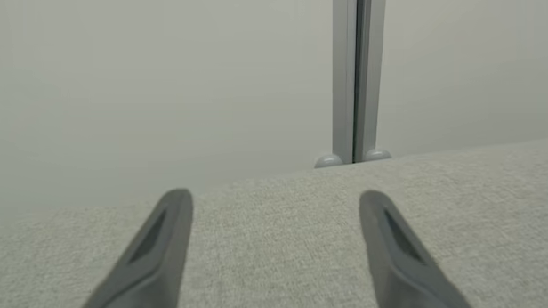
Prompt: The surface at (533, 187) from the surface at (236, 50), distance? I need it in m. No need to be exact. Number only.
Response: 0.37

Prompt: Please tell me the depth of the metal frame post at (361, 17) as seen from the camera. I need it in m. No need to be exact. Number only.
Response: 0.55

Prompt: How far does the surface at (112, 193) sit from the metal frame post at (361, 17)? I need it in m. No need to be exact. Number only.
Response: 0.38

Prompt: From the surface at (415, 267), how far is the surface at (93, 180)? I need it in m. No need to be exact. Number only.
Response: 0.53

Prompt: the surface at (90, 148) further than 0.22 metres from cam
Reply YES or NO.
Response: YES.

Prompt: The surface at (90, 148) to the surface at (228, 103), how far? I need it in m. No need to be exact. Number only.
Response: 0.17

